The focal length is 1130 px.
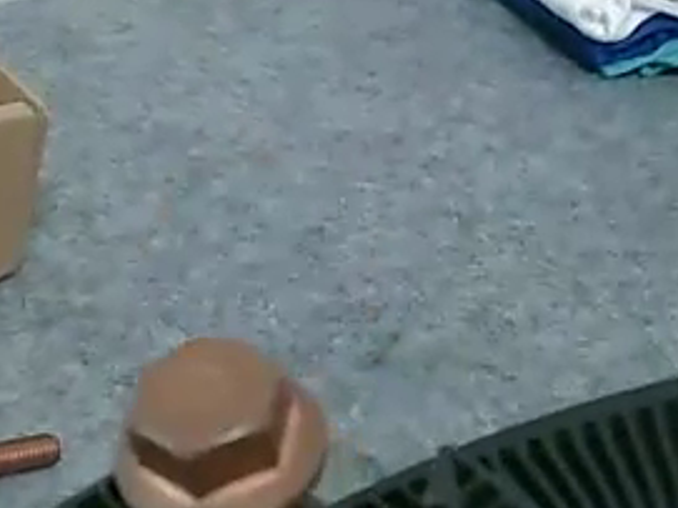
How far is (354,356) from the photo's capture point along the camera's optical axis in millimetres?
400

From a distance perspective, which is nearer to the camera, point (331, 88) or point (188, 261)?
point (188, 261)

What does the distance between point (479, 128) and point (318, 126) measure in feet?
0.288

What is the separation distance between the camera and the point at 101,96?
1.600 ft

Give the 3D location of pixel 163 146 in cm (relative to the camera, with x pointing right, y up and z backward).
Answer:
(-7.4, 4.5, -47.1)

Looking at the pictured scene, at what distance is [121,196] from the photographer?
0.436 metres

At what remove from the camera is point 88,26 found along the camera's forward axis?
0.533m

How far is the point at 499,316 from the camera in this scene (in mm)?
444

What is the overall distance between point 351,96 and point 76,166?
0.520 feet

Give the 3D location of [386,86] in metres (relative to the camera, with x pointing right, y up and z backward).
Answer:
(0.023, 0.083, -0.570)

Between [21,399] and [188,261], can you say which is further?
[188,261]

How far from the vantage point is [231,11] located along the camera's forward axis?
23.12 inches

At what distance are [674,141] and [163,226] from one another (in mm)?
302

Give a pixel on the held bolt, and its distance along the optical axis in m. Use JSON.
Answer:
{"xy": [221, 436], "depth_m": 0.104}

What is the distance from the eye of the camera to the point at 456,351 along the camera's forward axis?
1.376 feet

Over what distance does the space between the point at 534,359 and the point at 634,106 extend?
24.5cm

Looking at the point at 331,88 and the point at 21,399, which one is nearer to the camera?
the point at 21,399

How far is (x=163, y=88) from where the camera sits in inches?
19.96
